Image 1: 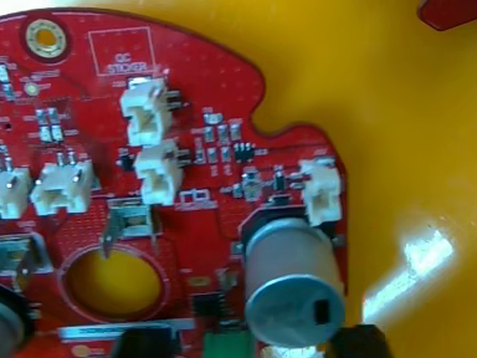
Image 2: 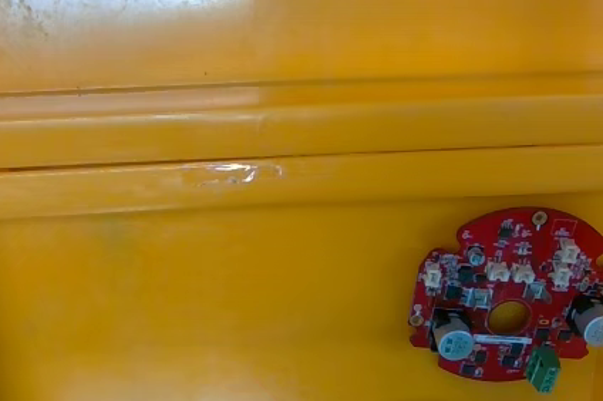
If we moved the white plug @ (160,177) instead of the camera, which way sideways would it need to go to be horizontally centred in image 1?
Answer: right
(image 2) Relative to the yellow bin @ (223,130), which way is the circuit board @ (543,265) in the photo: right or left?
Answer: right
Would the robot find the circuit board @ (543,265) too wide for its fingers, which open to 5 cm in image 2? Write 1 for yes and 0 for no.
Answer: 1
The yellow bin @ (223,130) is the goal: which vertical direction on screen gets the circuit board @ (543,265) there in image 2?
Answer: up
